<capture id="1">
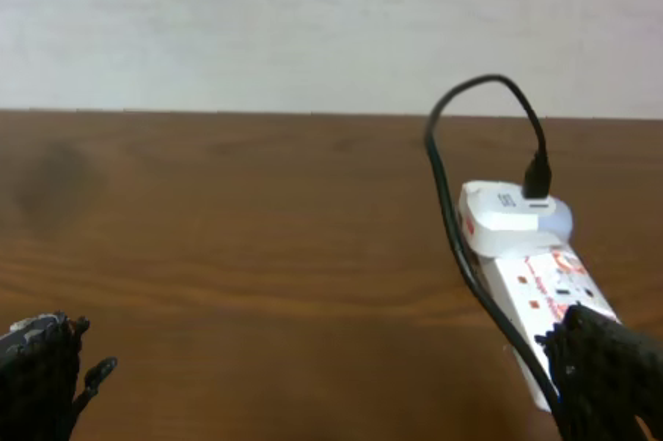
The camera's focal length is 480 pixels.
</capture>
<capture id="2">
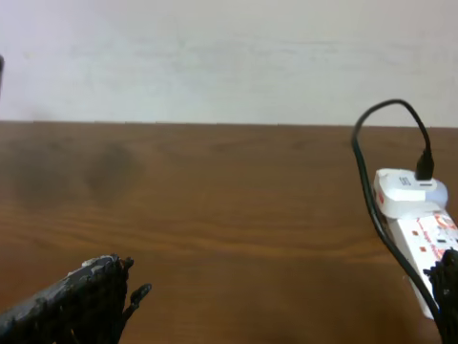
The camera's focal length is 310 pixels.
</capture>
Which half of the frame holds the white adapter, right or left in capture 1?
right

